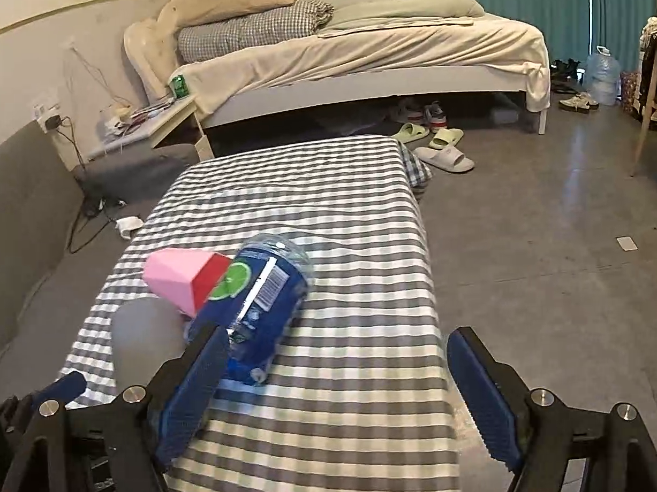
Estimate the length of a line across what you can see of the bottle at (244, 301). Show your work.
True size ~ 6.1 cm
Opposite edges: (214, 287), (288, 322)
Size in pixels = sqrt((288 - 214)**2 + (322 - 287)**2) = 82 px
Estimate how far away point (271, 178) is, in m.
0.476
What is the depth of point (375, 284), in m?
0.292
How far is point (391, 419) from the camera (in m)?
0.198
